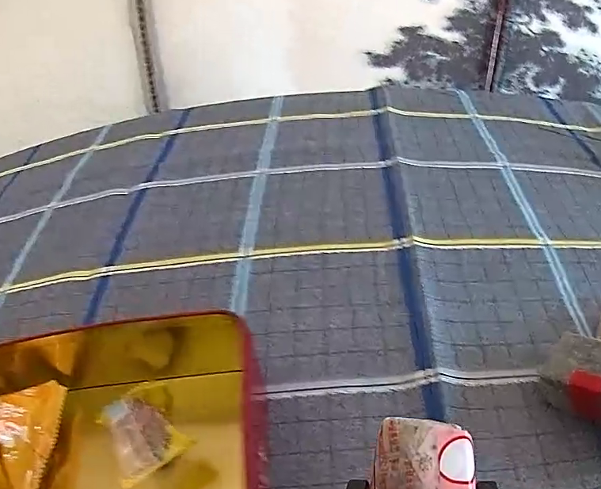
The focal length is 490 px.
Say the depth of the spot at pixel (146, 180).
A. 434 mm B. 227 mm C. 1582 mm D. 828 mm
A. 434 mm

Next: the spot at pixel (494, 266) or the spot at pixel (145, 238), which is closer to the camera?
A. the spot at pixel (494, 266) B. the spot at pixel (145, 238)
A. the spot at pixel (494, 266)

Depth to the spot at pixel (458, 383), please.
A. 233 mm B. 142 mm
A. 233 mm

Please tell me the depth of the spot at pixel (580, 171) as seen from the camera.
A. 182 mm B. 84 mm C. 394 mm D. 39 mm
C. 394 mm

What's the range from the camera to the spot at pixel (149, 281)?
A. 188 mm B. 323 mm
B. 323 mm

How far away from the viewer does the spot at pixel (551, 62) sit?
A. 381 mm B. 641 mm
B. 641 mm

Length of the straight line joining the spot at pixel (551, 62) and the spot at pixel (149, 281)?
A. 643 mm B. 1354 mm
A. 643 mm

